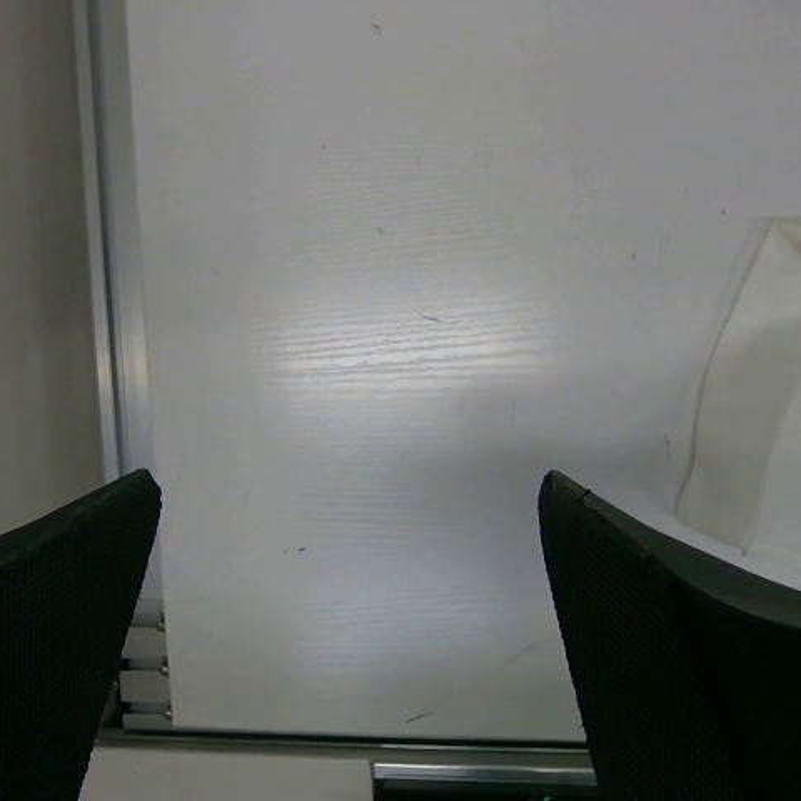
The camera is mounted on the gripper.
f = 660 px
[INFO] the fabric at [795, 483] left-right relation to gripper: right
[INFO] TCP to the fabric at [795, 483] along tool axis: 0.107m
